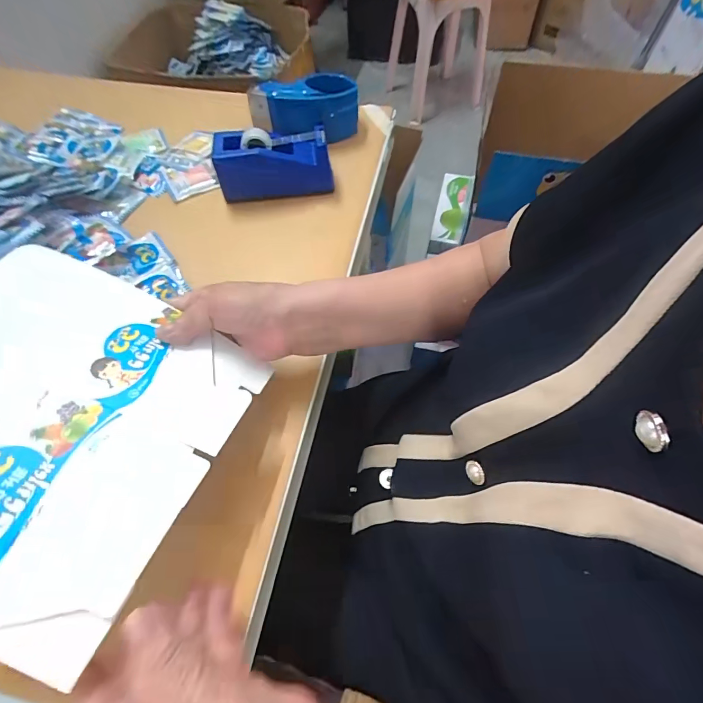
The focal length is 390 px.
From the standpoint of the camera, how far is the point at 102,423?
0.280 m

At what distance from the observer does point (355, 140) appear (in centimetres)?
62.2

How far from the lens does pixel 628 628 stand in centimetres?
16.6

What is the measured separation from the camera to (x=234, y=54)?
1.136 m

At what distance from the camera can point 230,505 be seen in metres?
0.341

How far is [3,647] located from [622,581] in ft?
1.018

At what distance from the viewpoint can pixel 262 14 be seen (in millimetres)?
1151

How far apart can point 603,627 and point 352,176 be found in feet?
2.277

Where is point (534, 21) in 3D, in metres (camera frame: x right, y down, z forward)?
(0.842, -1.520, 1.802)

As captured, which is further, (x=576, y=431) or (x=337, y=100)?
(x=337, y=100)

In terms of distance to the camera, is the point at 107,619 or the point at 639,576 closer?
the point at 639,576

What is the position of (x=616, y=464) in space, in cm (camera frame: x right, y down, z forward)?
(12.1, 5.2, 17.9)

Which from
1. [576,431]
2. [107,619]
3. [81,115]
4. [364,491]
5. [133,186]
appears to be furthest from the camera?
[81,115]

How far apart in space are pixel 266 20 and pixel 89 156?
3.095 feet

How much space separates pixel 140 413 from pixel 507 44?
2.203 meters

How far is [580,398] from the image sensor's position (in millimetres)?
201

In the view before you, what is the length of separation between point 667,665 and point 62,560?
1.007ft

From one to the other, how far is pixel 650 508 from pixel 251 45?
1467 mm

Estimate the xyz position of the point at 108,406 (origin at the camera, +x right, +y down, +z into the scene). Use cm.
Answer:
(-18.0, 4.0, 28.9)

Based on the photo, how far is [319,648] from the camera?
0.432 m

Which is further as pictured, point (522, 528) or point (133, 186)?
point (133, 186)

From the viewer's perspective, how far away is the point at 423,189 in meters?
1.554

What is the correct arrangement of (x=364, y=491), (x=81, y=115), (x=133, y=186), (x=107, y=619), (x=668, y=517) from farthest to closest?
(x=81, y=115)
(x=133, y=186)
(x=364, y=491)
(x=107, y=619)
(x=668, y=517)
